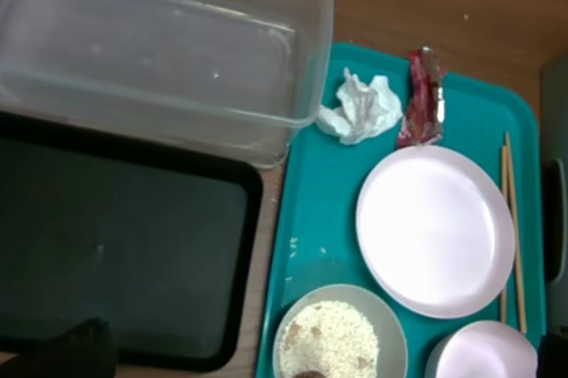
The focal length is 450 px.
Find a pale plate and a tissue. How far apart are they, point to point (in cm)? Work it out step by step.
Pale plate: at (432, 214), depth ≈ 49.3 cm
Tissue: at (365, 116), depth ≈ 47.3 cm
Gap in the image plane ≈ 13.0 cm
Depth gap = 49.3 − 47.3 = 2.0 cm
Total distance = √(gap in the image plane² + depth gap²) = √(13.0² + 2.0²) = 13.2 cm
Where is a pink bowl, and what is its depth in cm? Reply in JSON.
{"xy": [481, 370], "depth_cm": 44.9}
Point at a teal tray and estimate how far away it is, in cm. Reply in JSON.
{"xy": [317, 254], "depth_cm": 44.6}
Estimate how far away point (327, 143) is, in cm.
48.6
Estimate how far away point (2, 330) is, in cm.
35.7
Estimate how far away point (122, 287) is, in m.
0.389
